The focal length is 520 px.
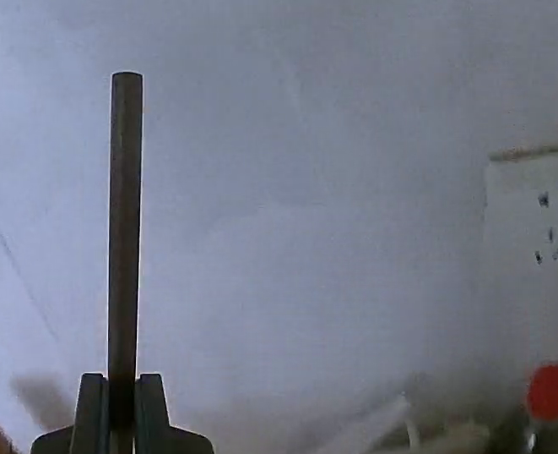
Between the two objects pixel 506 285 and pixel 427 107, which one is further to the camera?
pixel 506 285

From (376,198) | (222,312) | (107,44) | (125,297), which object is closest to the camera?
(125,297)

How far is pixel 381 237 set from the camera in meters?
0.261

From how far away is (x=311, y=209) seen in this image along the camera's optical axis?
0.824 ft

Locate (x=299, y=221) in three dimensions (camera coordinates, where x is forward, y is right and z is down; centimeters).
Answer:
(25.4, 1.0, -0.3)

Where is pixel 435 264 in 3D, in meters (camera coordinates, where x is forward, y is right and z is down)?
(0.271, 0.085, 0.018)

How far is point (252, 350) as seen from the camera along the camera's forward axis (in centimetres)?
29.9

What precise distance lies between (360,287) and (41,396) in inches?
8.89

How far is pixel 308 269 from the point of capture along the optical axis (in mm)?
269

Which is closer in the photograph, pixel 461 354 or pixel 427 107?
pixel 427 107

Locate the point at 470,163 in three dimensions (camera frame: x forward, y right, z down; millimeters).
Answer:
(242, 95, -31)

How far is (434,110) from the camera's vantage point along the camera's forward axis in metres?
0.227

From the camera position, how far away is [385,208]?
0.252 m

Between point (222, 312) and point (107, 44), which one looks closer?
point (107, 44)

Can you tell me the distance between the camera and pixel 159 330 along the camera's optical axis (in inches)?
11.34

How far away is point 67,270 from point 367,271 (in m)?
0.160

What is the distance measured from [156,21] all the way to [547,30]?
0.177m

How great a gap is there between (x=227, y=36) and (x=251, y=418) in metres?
0.239

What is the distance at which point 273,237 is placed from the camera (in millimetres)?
259

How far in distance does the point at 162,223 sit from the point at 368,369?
0.508 ft

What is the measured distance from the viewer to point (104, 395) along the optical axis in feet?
0.326

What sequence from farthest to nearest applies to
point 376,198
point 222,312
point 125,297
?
point 222,312
point 376,198
point 125,297

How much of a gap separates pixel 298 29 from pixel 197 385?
21.7cm
